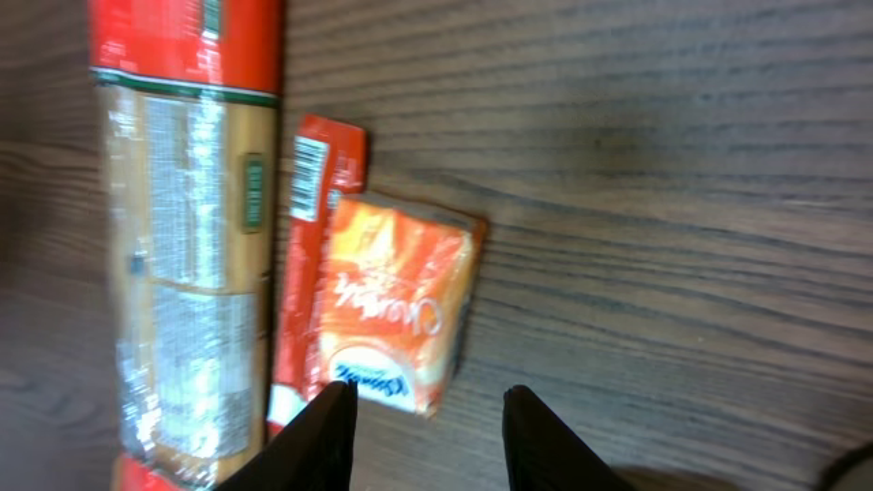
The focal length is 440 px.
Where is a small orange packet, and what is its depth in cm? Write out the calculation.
Location: (404, 246)
Edges: (322, 287), (462, 318)
Span in pixels = √((462 - 322)² + (318 - 287)²) = 143 px
Real span ≈ 5.3 cm
Depth = focal length · real span / span in pixels = 440 · 5.3 / 143 = 16.3 cm
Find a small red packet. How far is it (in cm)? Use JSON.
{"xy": [329, 142], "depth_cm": 17.4}
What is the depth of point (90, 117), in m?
0.233
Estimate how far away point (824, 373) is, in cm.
13.6
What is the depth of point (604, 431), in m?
0.164
